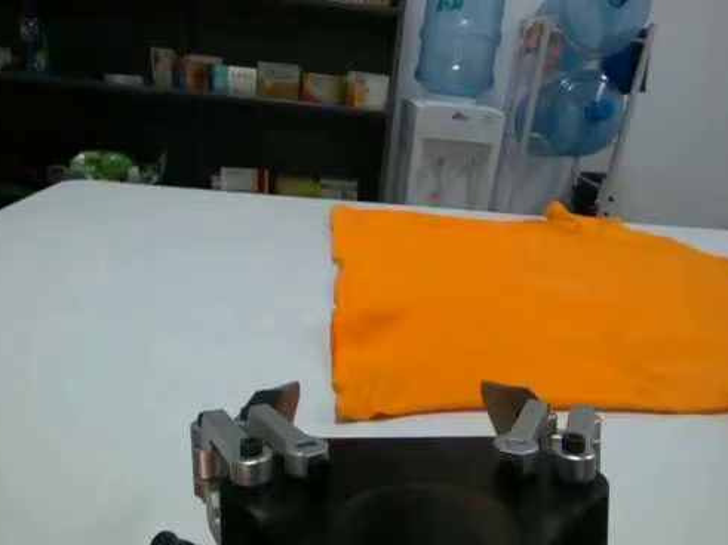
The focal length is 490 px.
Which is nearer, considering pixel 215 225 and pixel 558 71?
pixel 215 225

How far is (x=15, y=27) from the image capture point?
1.683 metres

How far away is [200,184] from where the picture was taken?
1909mm

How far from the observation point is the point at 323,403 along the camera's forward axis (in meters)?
0.321

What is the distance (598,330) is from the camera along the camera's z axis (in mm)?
438

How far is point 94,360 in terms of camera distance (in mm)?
342

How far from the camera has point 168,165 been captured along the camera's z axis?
6.150 feet

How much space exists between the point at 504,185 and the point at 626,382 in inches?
68.13

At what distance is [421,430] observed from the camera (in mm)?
305

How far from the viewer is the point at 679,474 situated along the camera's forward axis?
11.32 inches

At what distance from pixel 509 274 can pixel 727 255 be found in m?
0.387

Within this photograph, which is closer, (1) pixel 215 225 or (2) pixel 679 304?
(2) pixel 679 304

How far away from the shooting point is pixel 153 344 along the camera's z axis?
367 millimetres

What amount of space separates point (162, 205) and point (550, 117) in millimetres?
1317

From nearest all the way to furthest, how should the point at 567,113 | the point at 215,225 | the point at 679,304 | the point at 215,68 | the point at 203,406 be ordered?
the point at 203,406 → the point at 679,304 → the point at 215,225 → the point at 567,113 → the point at 215,68

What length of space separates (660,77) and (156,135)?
6.323ft

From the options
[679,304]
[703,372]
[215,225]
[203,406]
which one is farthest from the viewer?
[215,225]

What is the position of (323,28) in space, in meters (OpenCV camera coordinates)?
(-0.141, -0.862, 1.742)

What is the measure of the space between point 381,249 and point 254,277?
15.8 centimetres

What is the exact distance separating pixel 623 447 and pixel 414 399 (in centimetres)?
13.5

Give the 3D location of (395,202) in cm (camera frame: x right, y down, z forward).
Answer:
(11.4, -25.6, 179.6)

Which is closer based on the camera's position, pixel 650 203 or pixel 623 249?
pixel 623 249

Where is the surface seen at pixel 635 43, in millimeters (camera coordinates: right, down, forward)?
(849, -715, 1519)
